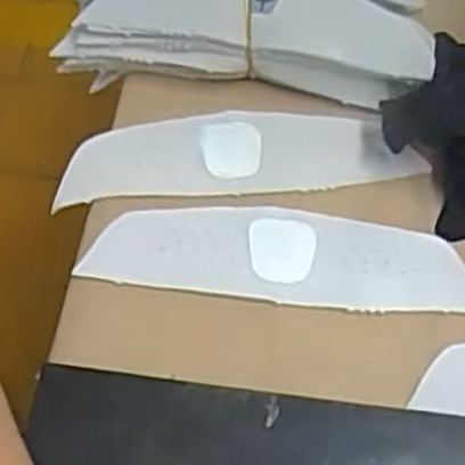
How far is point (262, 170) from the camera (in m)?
0.48
